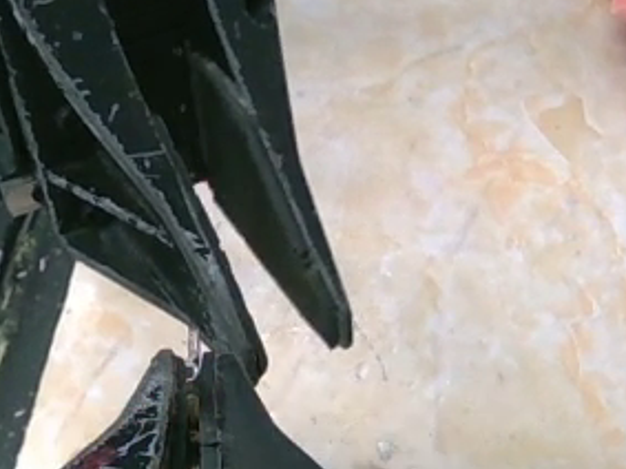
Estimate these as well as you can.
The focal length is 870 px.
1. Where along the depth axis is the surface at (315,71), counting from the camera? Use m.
From where the picture was taken, the surface at (315,71) is about 0.500 m away.
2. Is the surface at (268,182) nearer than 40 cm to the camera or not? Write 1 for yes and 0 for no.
1
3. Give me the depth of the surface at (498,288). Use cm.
In camera coordinates, the surface at (498,288) has a depth of 42.1 cm.
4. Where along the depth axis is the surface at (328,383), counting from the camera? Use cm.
From the viewpoint of this photo, the surface at (328,383) is 39.9 cm away.
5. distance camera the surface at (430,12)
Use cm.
The surface at (430,12) lies at roughly 52.0 cm from the camera.
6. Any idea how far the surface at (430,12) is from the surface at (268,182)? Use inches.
Measured in 3D, the distance from the surface at (430,12) to the surface at (268,182) is 13.8 in.
